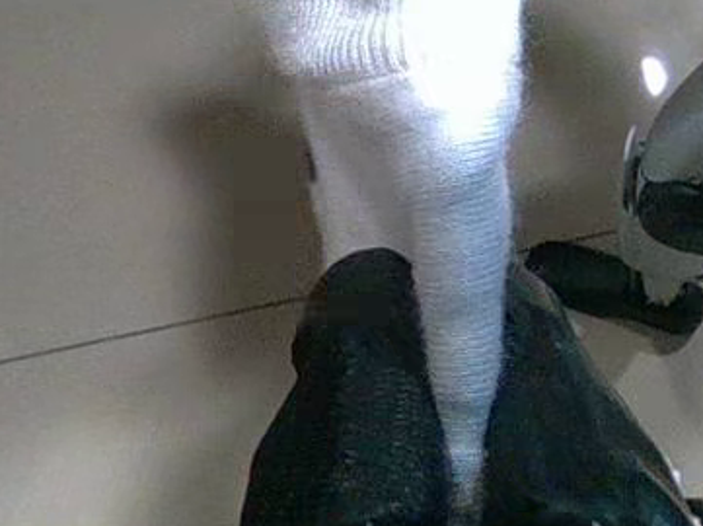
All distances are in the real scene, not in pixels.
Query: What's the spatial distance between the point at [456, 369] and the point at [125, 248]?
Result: Best guess: 0.850 m.
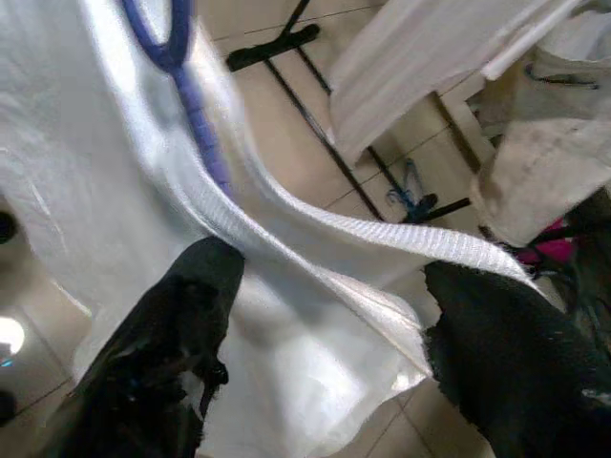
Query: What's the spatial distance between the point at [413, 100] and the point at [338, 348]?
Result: Best guess: 0.827 m.
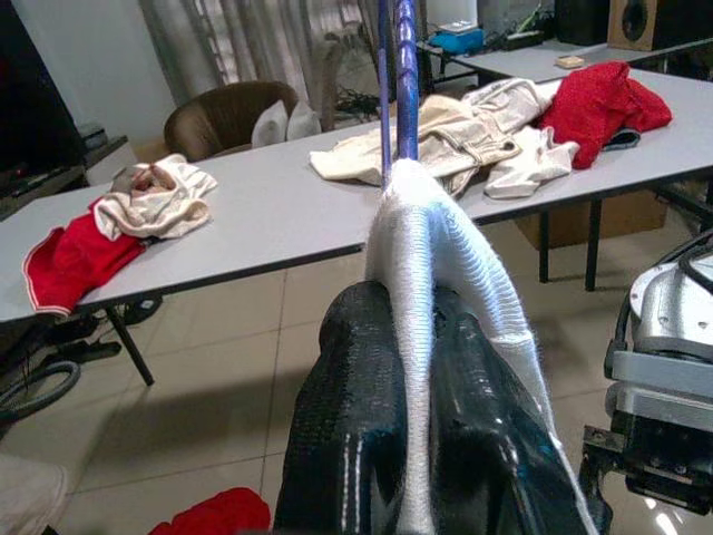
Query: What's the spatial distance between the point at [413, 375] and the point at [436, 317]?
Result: Best guess: 0.013 m.
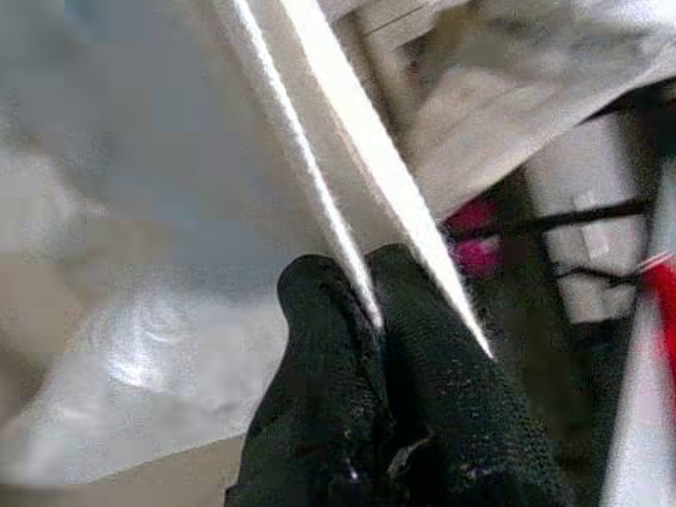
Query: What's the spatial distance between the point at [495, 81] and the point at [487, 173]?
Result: Best guess: 0.138 m.
